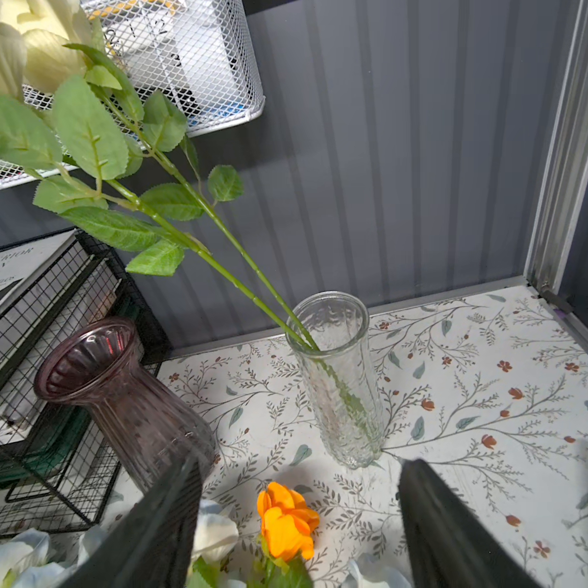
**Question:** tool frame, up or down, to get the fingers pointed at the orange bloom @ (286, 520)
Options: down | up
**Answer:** down

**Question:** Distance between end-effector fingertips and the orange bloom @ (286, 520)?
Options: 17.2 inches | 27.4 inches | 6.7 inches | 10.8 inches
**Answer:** 10.8 inches

